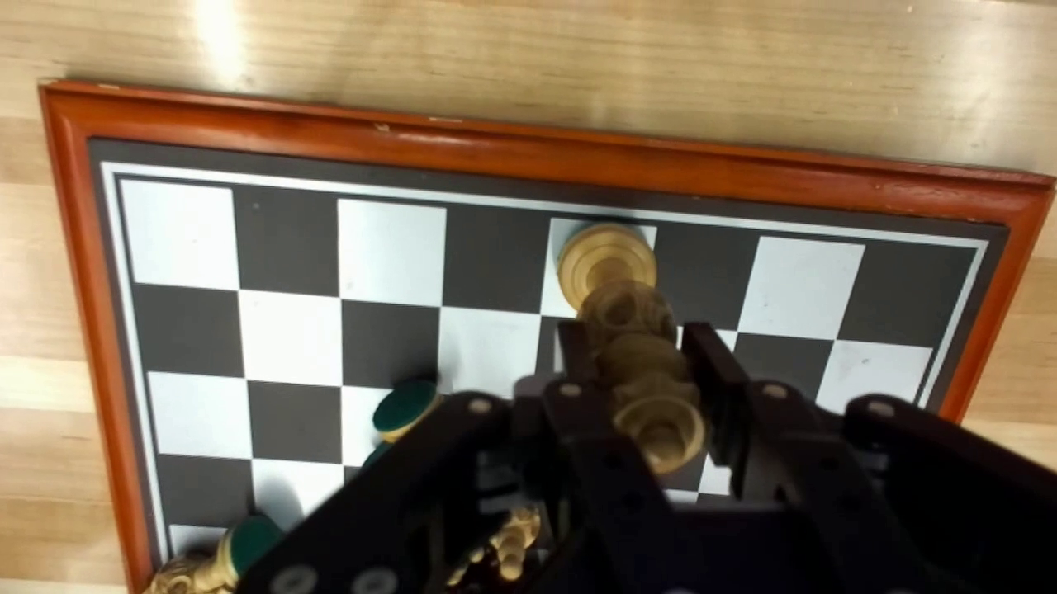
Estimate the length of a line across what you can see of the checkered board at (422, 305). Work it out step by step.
Actual size ~ 33.3 cm
Edge pixels: (125, 351), (963, 222)
Apparent size = sqrt((963 - 125)**2 + (351 - 222)**2) = 848 px
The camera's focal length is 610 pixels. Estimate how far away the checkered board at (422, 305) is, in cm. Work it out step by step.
Distance from the camera = focal length * actual size / apparent size = 610 * 33.3 / 848 = 24.0 cm
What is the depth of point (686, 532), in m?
0.08
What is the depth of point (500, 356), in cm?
24.8
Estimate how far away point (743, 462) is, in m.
0.13
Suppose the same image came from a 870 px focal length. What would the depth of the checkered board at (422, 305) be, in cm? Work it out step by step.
Distance from the camera = focal length * actual size / apparent size = 870 * 33.3 / 848 = 34.2 cm
